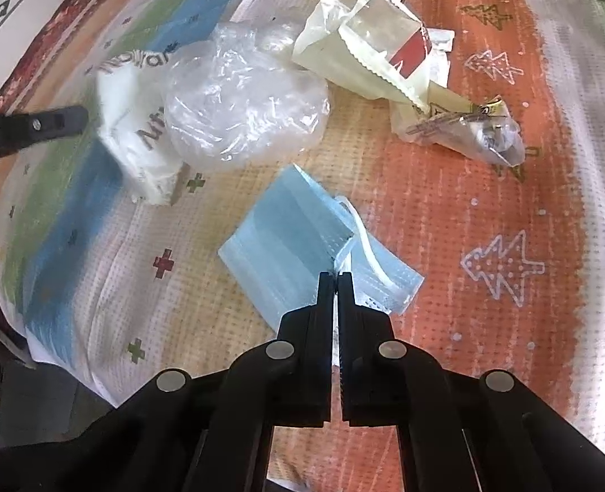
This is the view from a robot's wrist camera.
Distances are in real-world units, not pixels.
distance the point at 426,307 to the point at 555,350: 68 mm
measured depth of the point at 515,136: 147 mm
the point at 486,66 camera range: 185 mm
3D distance between the point at 486,66 and the point at 483,230: 121 mm
the point at 555,350 camera distance: 124 mm
the point at 426,307 vs the point at 450,74 closest: the point at 426,307
